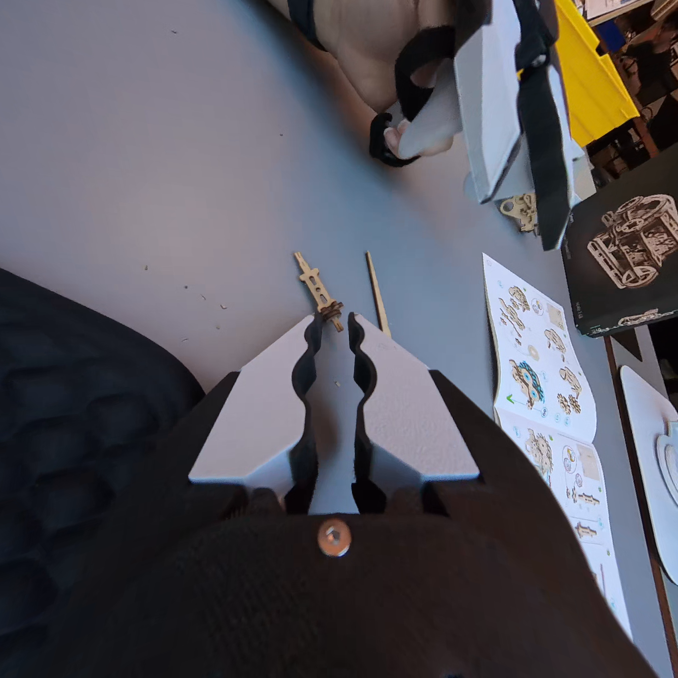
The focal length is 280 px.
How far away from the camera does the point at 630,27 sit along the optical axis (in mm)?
2809

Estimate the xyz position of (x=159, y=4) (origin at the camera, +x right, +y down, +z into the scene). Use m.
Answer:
(-0.111, -0.207, 0.176)

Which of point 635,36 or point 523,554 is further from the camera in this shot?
point 635,36

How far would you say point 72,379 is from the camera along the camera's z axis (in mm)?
89

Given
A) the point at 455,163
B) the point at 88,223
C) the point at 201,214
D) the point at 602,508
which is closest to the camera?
the point at 88,223

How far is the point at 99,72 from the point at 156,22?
0.063m

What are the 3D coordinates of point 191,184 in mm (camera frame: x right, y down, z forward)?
(-78, -81, 149)

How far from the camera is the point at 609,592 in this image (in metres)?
0.214

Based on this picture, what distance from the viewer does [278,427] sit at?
2.97 inches

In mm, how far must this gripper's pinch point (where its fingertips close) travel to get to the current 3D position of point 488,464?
103

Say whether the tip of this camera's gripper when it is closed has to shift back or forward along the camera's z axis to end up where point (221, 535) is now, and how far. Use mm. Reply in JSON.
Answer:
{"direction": "back", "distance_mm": 103}

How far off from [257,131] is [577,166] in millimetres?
592

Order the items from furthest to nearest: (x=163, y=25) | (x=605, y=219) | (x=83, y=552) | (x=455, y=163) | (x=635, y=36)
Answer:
(x=635, y=36) → (x=605, y=219) → (x=455, y=163) → (x=163, y=25) → (x=83, y=552)

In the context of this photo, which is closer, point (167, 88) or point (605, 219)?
point (167, 88)

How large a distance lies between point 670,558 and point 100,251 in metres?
0.506

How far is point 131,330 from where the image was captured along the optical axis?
0.107 metres

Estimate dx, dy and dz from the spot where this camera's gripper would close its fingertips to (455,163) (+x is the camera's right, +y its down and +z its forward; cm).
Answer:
(12.9, -17.9, 15.8)

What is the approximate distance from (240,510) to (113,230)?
0.429 feet

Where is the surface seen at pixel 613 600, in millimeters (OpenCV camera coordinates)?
(207, 197, 215)

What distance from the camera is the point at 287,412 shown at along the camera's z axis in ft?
0.261

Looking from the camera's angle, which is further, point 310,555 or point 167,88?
point 167,88

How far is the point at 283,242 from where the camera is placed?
168mm

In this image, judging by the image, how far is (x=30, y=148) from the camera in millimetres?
119

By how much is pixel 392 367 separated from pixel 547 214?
14.4 centimetres

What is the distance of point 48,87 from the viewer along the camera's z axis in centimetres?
12.9

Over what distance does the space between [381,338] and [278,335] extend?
0.060m

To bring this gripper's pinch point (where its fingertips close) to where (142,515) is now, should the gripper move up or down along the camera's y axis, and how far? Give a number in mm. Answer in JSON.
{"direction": "down", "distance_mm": 49}
